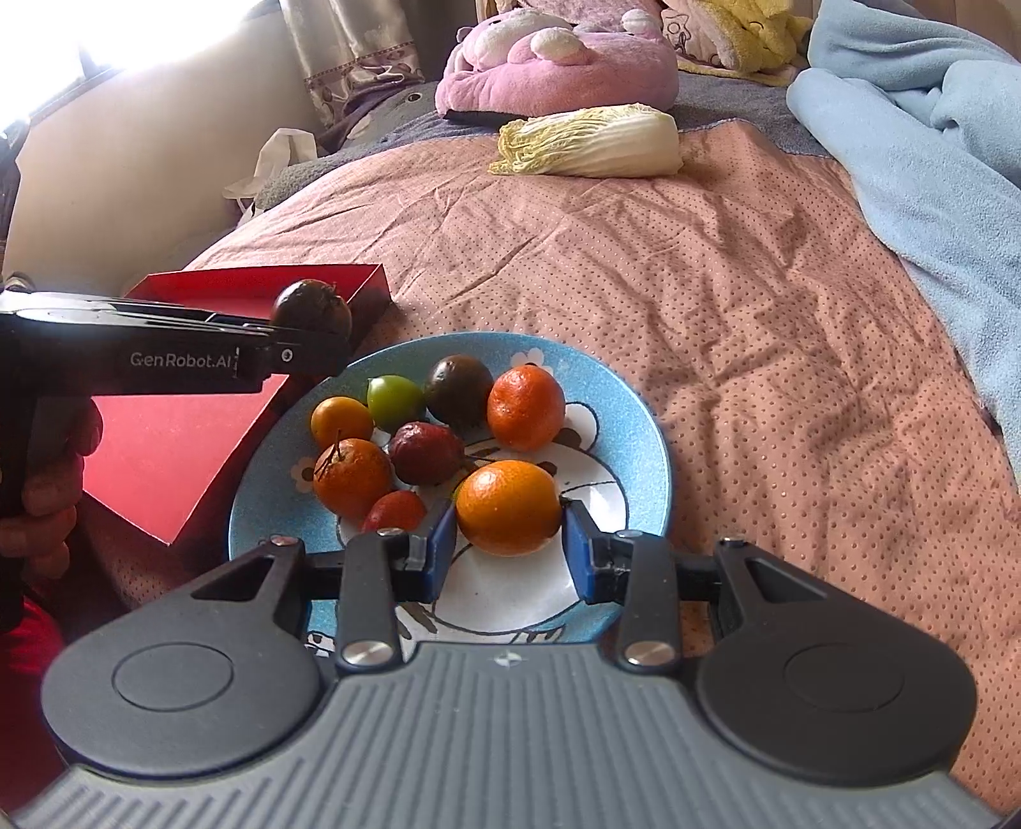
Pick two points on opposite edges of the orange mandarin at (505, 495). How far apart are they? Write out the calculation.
Real size ≈ 2.8 cm
Endpoints: (500, 460), (516, 555)
Size in the image = √((516 - 500)² + (555 - 460)²) = 96 px
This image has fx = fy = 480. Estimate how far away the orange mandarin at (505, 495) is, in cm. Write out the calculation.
Distance = focal length × real size / size in the image = 480 × 2.8 / 96 = 14.0 cm
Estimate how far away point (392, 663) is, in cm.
5.5
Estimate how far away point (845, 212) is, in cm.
32.0
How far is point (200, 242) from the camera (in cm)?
103.6
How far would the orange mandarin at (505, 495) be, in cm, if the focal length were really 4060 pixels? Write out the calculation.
Distance = focal length × real size / size in the image = 4060 × 2.8 / 96 = 118.4 cm
